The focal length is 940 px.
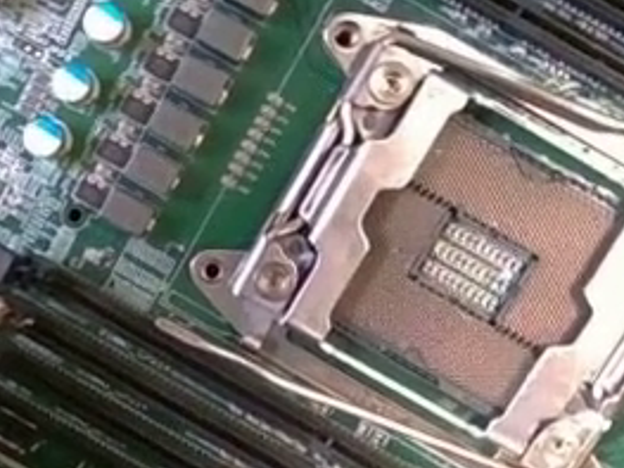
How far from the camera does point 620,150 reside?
0.209 m

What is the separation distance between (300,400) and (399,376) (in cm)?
2.2

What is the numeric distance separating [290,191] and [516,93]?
0.162 ft

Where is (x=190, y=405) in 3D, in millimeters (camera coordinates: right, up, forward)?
(-26, -37, 201)

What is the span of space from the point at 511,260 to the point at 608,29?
49 mm

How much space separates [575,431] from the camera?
8.08 inches

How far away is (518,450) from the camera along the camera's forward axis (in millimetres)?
204

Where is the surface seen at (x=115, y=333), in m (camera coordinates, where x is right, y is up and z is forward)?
(-0.042, -0.021, 0.199)

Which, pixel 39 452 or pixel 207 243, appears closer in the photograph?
pixel 39 452

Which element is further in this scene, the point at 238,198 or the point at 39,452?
the point at 238,198

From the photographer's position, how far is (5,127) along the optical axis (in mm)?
202

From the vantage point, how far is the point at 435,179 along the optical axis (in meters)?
0.205

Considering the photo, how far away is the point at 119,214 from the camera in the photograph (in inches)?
7.74

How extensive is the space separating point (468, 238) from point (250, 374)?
0.054 meters

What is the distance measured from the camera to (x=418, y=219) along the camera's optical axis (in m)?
0.205

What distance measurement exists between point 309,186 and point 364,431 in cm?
5.4

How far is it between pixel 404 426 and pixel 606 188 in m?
0.064

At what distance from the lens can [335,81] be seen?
0.678ft

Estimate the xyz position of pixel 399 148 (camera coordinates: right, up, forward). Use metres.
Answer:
(0.017, 0.017, 0.198)

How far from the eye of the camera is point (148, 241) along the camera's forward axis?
204 millimetres
